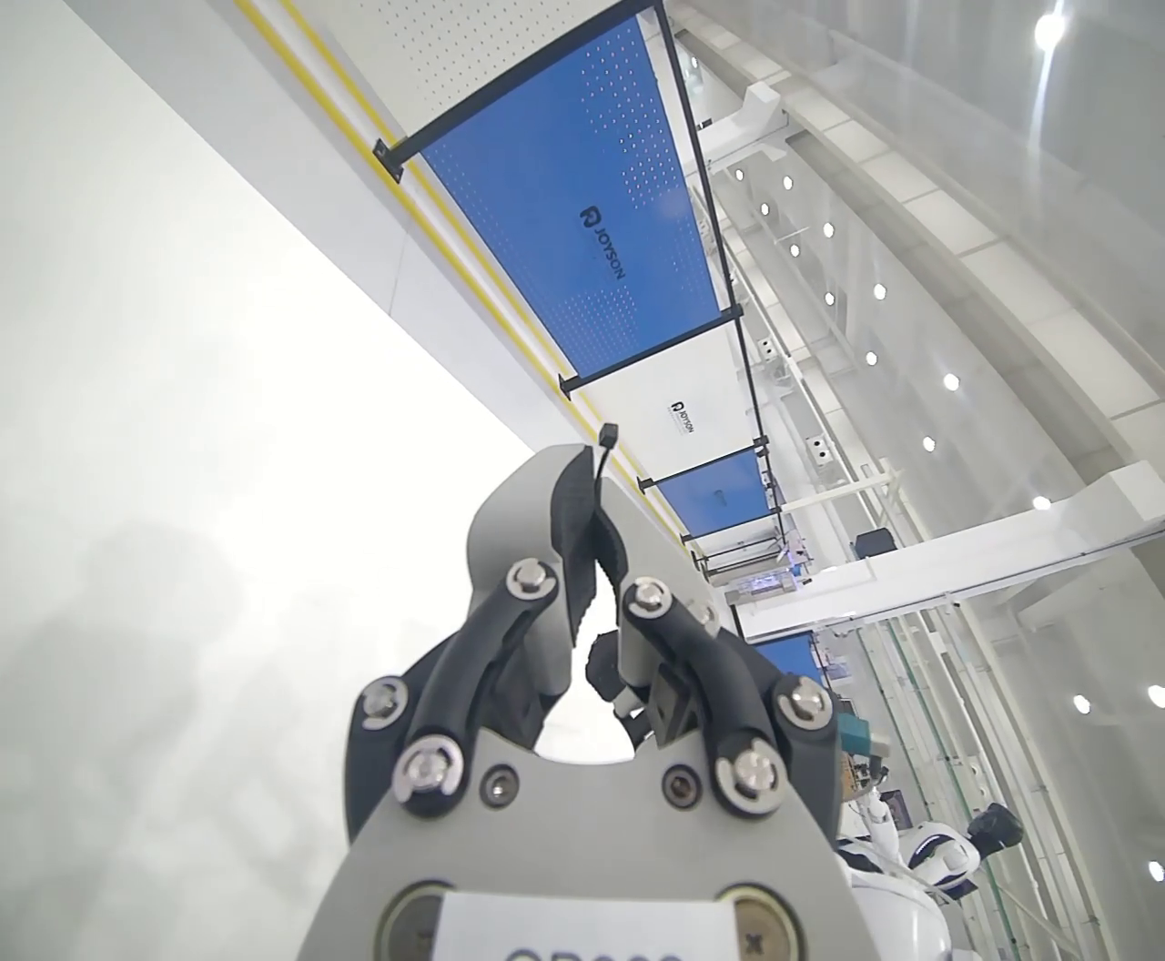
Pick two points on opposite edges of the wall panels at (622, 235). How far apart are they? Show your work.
Actual span ~ 134.7 cm
Edge pixels: (521, 82), (687, 333)
Apparent span = sqrt((687 - 521)**2 + (333 - 82)**2) = 301 px
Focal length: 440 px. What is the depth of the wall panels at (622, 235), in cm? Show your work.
Distance = focal length * actual span / apparent span = 440 * 134.7 / 301 = 196.9 cm
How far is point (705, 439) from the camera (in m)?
3.260
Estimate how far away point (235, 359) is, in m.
0.224
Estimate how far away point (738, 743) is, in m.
0.063
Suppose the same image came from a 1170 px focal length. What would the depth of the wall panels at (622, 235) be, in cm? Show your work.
Distance = focal length * actual span / apparent span = 1170 * 134.7 / 301 = 523.6 cm
